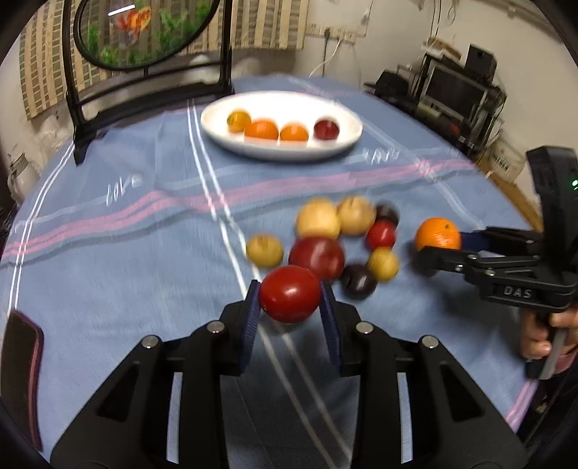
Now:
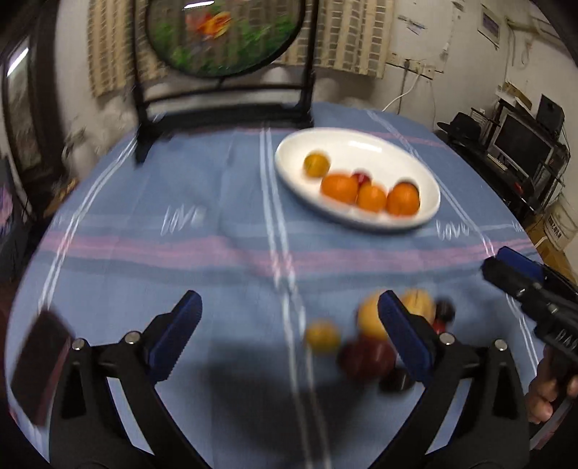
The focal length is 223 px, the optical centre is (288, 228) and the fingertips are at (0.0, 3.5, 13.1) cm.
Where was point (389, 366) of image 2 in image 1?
[339, 265]
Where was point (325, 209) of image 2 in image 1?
[251, 149]
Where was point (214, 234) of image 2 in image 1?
[151, 191]
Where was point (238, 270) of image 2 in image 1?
[176, 215]
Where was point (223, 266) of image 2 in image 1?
[162, 216]
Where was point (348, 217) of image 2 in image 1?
[274, 150]
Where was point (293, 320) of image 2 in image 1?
[233, 242]
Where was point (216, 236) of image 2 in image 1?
[153, 192]
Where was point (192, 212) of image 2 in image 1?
[129, 179]
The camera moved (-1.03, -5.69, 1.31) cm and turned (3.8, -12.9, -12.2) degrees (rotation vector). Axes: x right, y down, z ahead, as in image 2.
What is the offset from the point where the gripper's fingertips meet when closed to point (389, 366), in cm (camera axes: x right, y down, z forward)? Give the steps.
In image 1: (339, 265)
Lens distortion: too large to triangulate
Estimated depth: about 12.2 cm
Right of the camera: about 7.0 cm
Down from the camera: about 9.6 cm
Offset = (right, down, depth) - fingertips = (7.0, 9.6, 12.2) - (0.0, 3.5, 13.1) = (7.0, 6.1, -0.9) cm
If I closed now, would that point be between the fingertips? no
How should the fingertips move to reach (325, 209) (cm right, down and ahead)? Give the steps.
In image 1: (251, 149)
Lens distortion: too large to triangulate
Estimated depth: about 23.4 cm
Right of the camera = (x - centre x) * depth / focal length = (325 - 288) * 23.4 / 223 = 3.9 cm
Down from the camera = (y - centre y) * depth / focal length = (209 - 228) * 23.4 / 223 = -2.0 cm
Offset = (right, down, depth) - fingertips = (3.9, -2.0, 23.4) - (0.0, 3.5, 13.1) = (3.9, -5.5, 10.3) cm
If I closed now, would that point be between the fingertips? no
